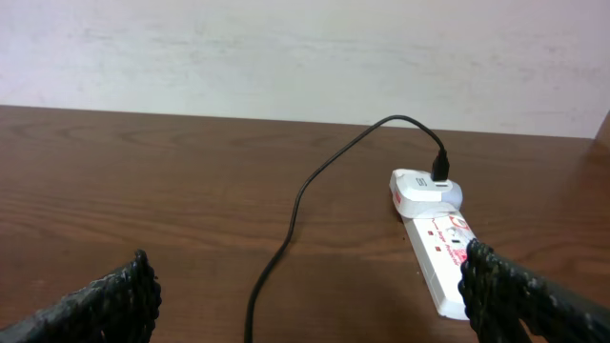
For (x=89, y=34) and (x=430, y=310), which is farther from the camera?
(x=89, y=34)

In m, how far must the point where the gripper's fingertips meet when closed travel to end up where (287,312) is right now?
0.192

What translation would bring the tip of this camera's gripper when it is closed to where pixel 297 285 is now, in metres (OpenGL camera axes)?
(-0.004, -0.073, -0.194)

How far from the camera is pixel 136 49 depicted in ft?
1.811

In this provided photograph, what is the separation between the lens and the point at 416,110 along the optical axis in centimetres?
59.6

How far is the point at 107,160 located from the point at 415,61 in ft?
1.751

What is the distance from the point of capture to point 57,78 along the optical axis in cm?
58.6

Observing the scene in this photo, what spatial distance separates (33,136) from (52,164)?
0.401ft

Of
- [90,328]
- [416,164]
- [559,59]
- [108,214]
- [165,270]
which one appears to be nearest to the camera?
[90,328]

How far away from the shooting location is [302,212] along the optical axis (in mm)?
378

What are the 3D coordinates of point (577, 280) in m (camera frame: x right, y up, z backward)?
(0.273, -0.110, -0.304)

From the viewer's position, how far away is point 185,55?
0.554 meters

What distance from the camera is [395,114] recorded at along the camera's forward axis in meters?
0.601

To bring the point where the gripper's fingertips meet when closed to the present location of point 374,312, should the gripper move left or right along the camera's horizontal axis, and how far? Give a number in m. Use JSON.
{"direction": "right", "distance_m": 0.063}

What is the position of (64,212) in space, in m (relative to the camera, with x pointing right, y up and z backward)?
(-0.280, -0.050, -0.360)

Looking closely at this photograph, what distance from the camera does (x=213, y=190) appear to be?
41.1cm

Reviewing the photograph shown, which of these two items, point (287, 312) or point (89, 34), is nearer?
point (287, 312)

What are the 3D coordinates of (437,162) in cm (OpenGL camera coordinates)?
(15.4, 0.9, -35.4)

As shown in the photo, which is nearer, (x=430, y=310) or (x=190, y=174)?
(x=430, y=310)

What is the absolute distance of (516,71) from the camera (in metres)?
0.551

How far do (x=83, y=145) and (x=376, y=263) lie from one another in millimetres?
488

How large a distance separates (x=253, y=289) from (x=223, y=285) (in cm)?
2.8

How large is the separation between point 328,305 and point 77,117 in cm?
59.4

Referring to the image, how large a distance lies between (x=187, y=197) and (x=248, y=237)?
112 millimetres

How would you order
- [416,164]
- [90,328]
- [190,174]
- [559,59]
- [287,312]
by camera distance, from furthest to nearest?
[559,59], [416,164], [190,174], [287,312], [90,328]

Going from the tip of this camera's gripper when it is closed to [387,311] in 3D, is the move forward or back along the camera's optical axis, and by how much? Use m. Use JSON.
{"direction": "forward", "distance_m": 0.174}

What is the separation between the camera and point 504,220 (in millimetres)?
381
